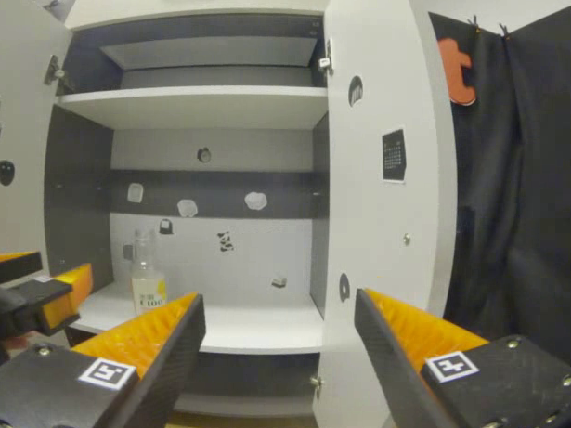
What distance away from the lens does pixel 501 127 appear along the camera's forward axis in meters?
0.773

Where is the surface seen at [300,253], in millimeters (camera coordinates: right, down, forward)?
(33, 102, 658)

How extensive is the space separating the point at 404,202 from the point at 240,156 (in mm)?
475

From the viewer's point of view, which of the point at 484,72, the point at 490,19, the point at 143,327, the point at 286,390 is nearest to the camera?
the point at 143,327

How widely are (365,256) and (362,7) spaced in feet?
0.972

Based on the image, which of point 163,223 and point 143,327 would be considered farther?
point 163,223

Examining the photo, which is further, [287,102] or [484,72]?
[484,72]

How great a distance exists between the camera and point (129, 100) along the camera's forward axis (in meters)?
0.410

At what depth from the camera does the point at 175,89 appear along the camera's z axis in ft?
1.317

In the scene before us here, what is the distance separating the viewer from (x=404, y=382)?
0.268ft

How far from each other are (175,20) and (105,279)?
0.640 m

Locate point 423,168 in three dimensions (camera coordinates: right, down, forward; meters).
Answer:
(0.090, -0.031, 0.177)

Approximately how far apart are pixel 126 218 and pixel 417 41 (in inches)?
25.90

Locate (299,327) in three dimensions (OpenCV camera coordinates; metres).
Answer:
(0.027, 0.241, 0.519)

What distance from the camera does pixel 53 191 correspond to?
0.399 meters

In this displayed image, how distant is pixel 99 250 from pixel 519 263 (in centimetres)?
125.1

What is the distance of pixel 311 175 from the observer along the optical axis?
25.30 inches

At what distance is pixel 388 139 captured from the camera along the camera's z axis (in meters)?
0.227

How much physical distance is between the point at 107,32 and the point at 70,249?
48.0cm

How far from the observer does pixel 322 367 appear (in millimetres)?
431

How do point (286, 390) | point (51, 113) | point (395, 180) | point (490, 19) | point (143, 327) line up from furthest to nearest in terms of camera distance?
point (490, 19), point (286, 390), point (51, 113), point (395, 180), point (143, 327)

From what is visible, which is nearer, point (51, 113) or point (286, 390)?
point (51, 113)

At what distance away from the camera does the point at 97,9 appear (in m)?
0.343
